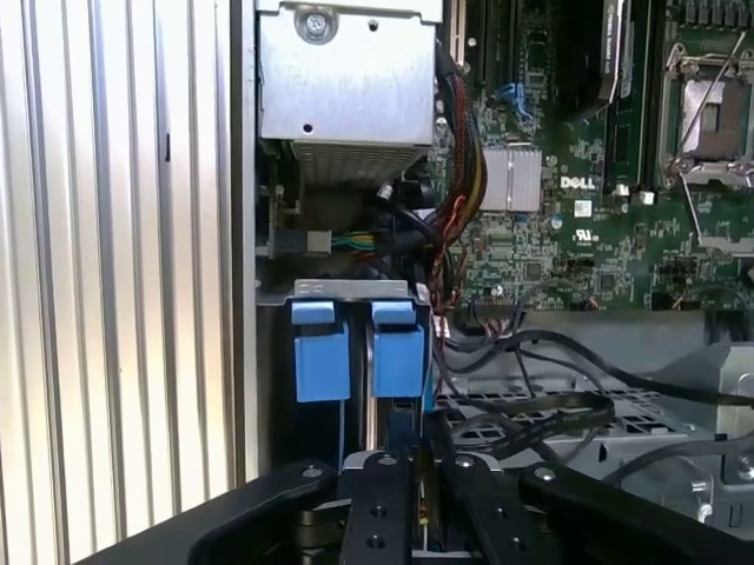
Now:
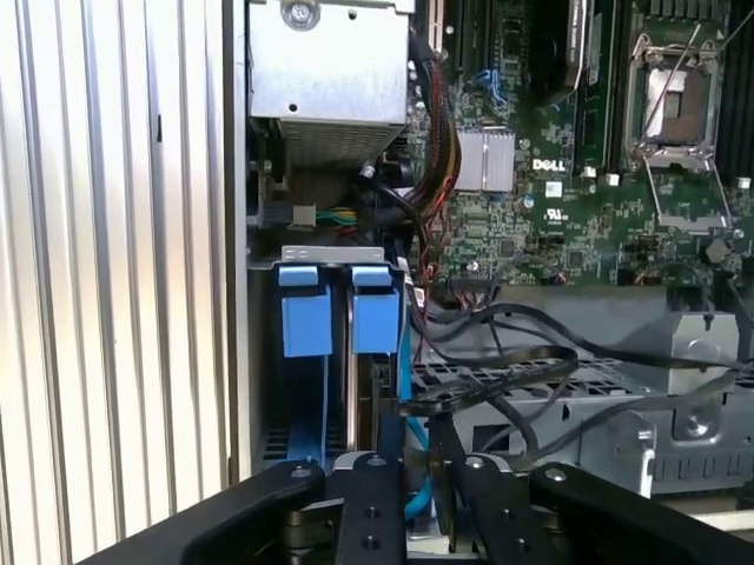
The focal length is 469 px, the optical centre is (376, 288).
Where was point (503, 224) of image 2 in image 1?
[529, 245]
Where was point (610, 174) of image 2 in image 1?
[645, 192]
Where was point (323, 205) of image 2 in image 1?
[338, 228]
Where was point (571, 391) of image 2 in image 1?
[608, 429]
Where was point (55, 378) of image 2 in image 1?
[57, 409]
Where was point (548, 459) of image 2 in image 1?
hidden
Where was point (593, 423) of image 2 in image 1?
[635, 467]
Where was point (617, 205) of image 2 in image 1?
[652, 225]
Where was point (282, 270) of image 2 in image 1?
[295, 306]
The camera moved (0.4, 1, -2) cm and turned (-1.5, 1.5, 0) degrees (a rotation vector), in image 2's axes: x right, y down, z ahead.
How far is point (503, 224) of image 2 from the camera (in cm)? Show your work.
Same point in image 1: (529, 245)
Lens distortion: small
With the camera's turn undone = (529, 245) rotated by (1.5, -1.5, 0) degrees = (516, 233)
Disparity in x = 516 - 503 = 13 px
Pixels from centre = 516 - 376 = 140 px
Depth = (focal length * move right - pixels from centre * move ahead) / disparity = (469 * 0.4 - 140 * (-2)) / 13 = (187.6 - (-280)) / 13 = 467.6 / 13 = 36.0 cm
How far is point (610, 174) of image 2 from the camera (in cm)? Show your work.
Same point in image 1: (645, 192)
Lens distortion: small
With the camera's turn undone = (645, 192) rotated by (1.5, -1.5, 0) degrees = (630, 181)
Disparity in x = 630 - 610 = 20 px
Pixels from centre = 630 - 376 = 254 px
Depth = (focal length * move right - pixels from centre * move ahead) / disparity = (469 * 0.4 - 254 * (-2)) / 20 = (187.6 - (-508)) / 20 = 695.6 / 20 = 34.8 cm
